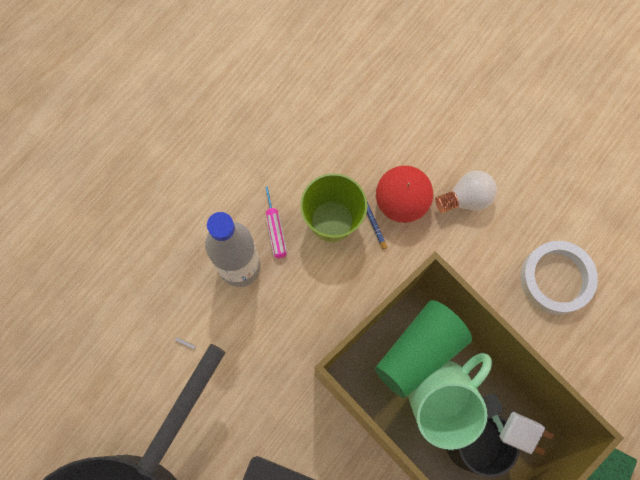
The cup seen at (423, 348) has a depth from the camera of 0.840 m.
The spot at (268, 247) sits 1.039 m from the camera.
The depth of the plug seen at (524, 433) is 0.856 m.
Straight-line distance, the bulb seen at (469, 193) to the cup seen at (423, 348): 0.271 m.
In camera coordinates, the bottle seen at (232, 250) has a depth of 0.862 m.
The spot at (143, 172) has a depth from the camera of 1.064 m.
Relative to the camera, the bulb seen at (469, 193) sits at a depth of 1.010 m.
